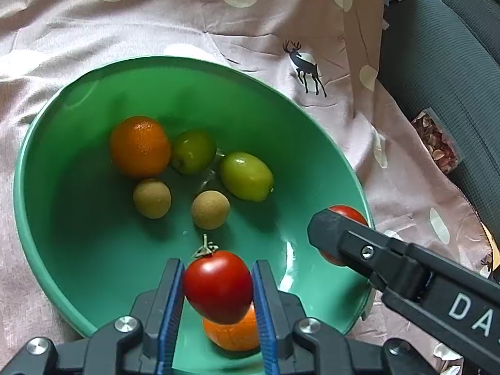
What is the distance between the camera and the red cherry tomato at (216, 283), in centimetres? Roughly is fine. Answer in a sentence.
Relative to the camera, the red cherry tomato at (216, 283) sits at a depth of 11 cm.
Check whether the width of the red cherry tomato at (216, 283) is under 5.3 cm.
yes
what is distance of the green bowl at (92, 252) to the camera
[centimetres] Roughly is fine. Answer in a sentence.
Measured from the camera, the green bowl at (92, 252) is 17 cm away.
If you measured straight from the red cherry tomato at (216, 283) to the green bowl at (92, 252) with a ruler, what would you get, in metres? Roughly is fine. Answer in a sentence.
The Euclidean distance from the red cherry tomato at (216, 283) to the green bowl at (92, 252) measures 0.10 m.
